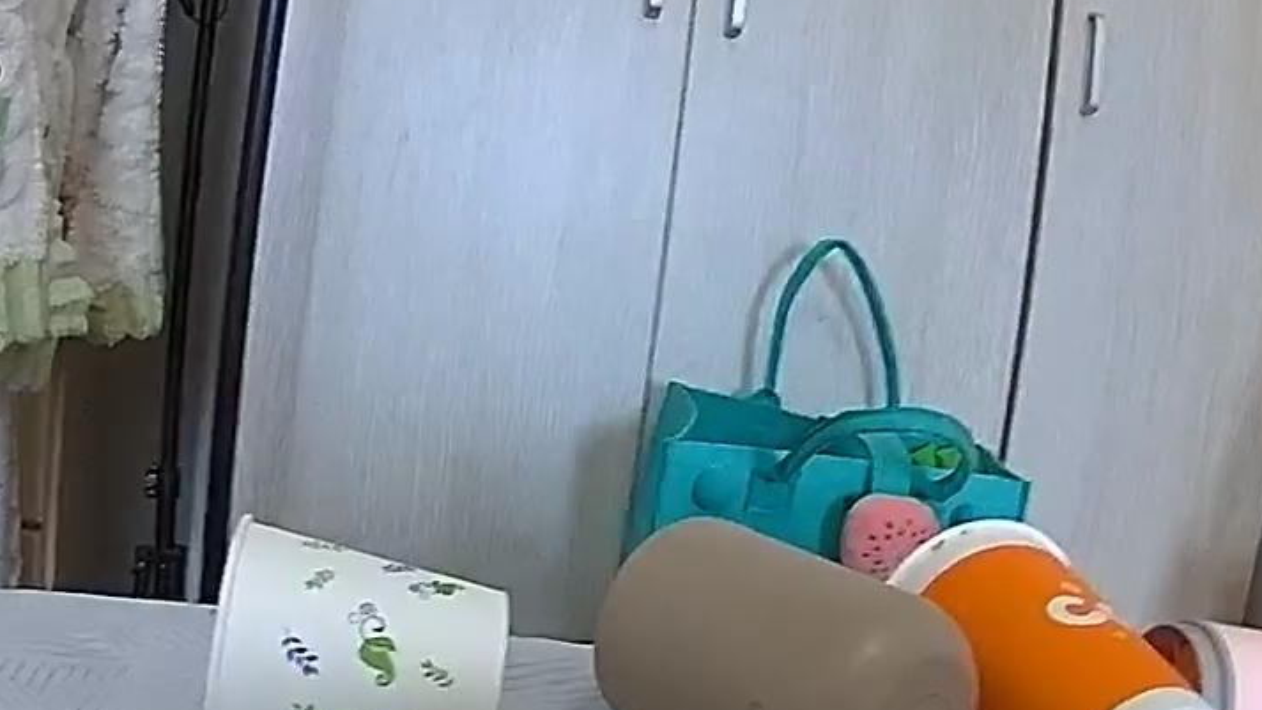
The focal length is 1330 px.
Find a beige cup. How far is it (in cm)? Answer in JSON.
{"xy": [784, 671], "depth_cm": 35.9}
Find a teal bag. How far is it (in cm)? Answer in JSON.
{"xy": [754, 464], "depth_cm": 92.8}
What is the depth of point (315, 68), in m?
1.010
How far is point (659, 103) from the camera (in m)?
1.055
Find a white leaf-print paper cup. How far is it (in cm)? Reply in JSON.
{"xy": [331, 648], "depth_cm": 35.0}
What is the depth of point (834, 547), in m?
0.950
